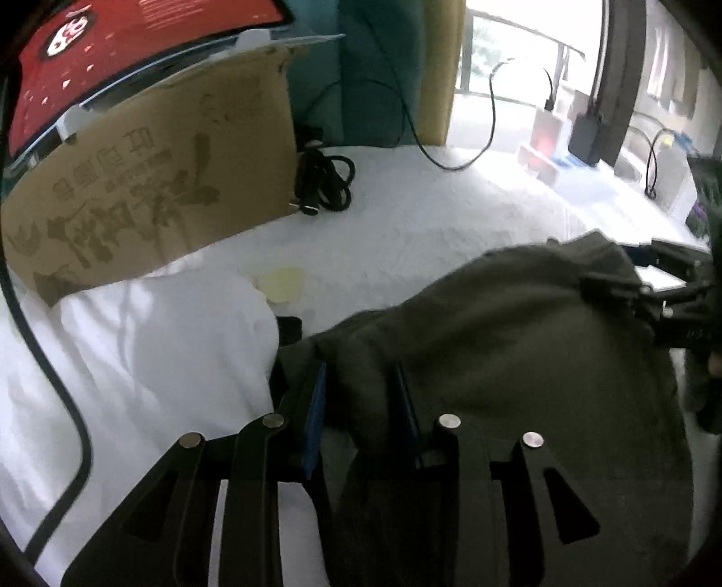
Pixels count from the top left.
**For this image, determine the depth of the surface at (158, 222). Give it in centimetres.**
15.1

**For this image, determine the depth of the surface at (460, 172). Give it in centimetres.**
25.2

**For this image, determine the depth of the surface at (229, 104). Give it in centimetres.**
12.1

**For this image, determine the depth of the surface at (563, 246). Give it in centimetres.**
15.4

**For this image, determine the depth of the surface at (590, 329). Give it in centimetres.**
11.8

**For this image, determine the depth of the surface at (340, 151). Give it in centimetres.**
27.8

